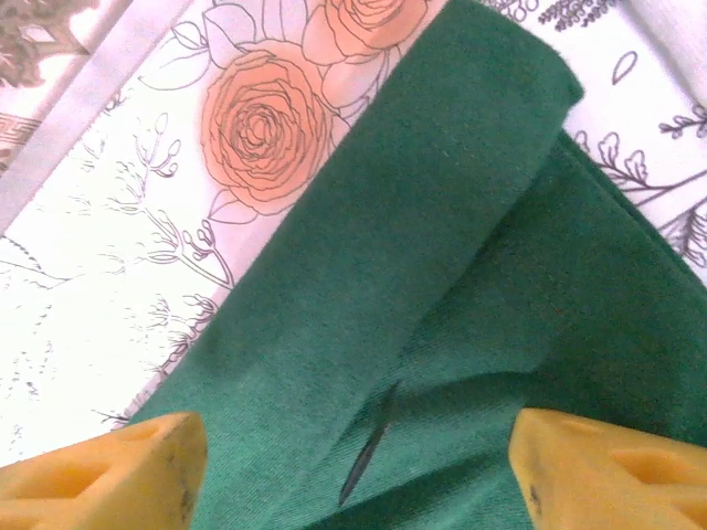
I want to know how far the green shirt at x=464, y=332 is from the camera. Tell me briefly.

Depth: 9.0 centimeters.

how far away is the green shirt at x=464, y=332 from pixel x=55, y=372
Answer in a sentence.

I get 14.4 centimeters.

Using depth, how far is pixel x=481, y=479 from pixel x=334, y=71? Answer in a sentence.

I get 9.7 centimeters.

